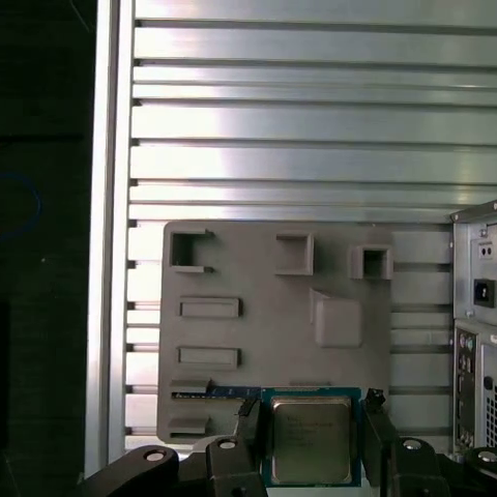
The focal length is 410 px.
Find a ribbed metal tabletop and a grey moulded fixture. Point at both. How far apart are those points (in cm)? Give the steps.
Ribbed metal tabletop: pixel (319, 105), depth ~ 40.6 cm
Grey moulded fixture: pixel (267, 280), depth ~ 39.2 cm
Gap in the image plane ~ 18.0 cm
Depth gap = 40.6 - 39.2 = 1.4 cm
Distance = sqrt(gap in the image plane**2 + depth gap**2) = sqrt(18.0**2 + 1.4**2) = 18.1 cm
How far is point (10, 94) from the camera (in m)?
1.247
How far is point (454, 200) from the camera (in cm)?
40.5
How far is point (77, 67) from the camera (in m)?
1.245
